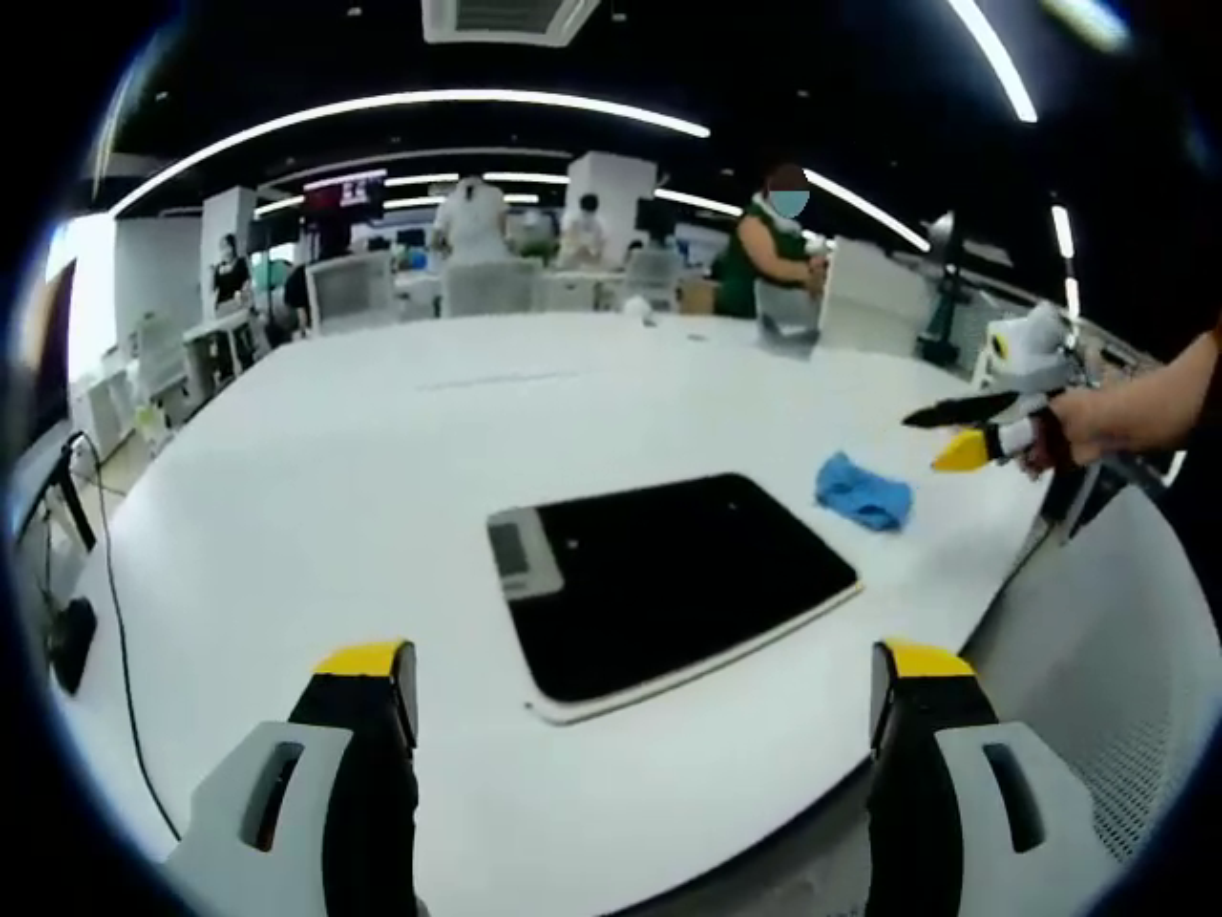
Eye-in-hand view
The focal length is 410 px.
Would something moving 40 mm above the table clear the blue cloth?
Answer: Yes
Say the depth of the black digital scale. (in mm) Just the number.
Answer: 227
